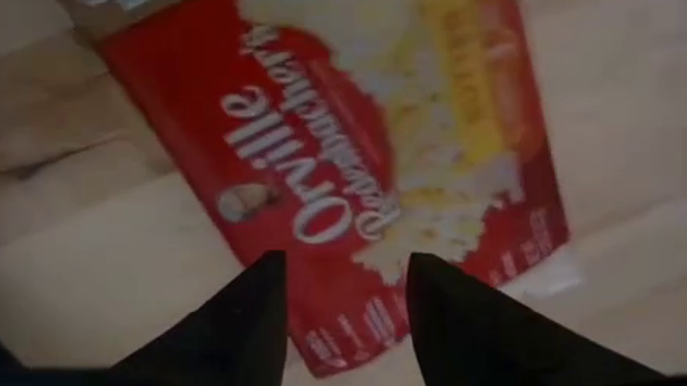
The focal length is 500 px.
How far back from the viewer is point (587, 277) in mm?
213

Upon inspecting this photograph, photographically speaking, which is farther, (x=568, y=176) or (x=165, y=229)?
(x=568, y=176)

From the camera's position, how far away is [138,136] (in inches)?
5.01

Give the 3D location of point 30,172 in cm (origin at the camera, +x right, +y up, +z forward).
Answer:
(-8.1, 0.5, 12.2)

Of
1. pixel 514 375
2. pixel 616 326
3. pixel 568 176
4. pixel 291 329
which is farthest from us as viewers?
pixel 616 326

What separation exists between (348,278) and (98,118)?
0.280ft

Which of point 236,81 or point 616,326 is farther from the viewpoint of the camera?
point 616,326

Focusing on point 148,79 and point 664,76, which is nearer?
point 148,79

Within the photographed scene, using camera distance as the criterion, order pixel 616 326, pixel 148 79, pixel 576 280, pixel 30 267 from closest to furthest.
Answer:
pixel 148 79, pixel 30 267, pixel 576 280, pixel 616 326

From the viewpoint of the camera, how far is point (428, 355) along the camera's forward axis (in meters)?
0.09

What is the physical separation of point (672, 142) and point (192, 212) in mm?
172

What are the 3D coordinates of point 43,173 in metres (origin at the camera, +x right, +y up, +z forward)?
(-0.078, 0.005, 0.124)

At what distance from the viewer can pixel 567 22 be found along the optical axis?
0.15 metres

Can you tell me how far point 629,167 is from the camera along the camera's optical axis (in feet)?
0.62

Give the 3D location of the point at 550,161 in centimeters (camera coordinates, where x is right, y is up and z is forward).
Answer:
(6.5, 1.0, 16.3)

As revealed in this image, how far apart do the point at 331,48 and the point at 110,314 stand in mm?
105

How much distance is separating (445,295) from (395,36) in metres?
0.07

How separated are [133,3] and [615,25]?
139 millimetres

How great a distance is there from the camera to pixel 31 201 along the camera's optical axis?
0.415 feet

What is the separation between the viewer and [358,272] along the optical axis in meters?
0.16

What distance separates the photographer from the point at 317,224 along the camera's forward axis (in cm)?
14.4

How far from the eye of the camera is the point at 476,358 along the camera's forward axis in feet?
0.24

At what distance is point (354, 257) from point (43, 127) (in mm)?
92
